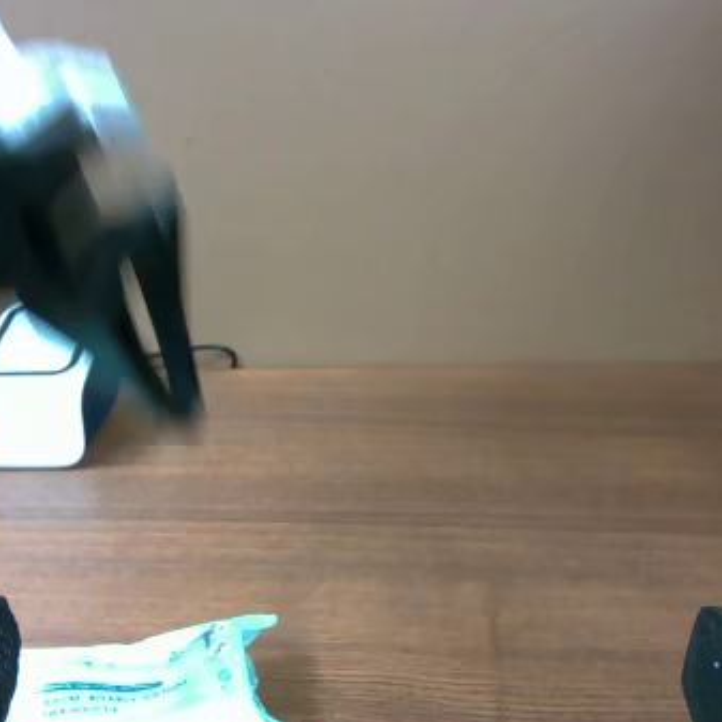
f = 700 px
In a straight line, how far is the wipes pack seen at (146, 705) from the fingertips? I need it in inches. Approximately 8.5 in
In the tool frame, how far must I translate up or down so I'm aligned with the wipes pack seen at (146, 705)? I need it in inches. 6.2 in down
